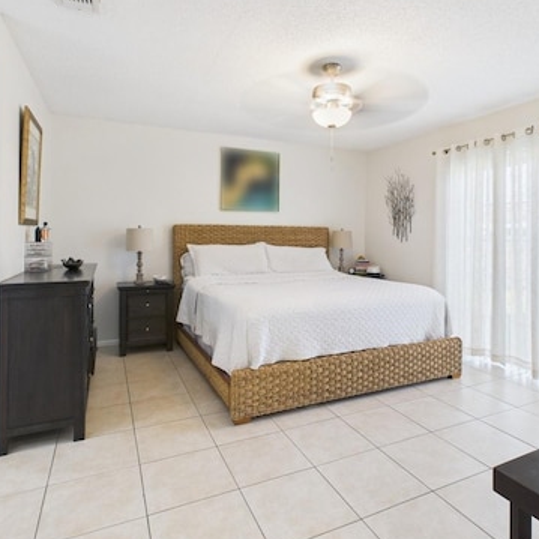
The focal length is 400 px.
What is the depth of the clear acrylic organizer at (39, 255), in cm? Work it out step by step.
Edge pixels: (37, 242), (37, 272)
Physical size ≈ 22.4 cm
Size in the image = 272 − 242 = 30 px
Distance from the camera = focal length × physical size / size in the image = 400 × 22.4 / 30 = 298.7 cm
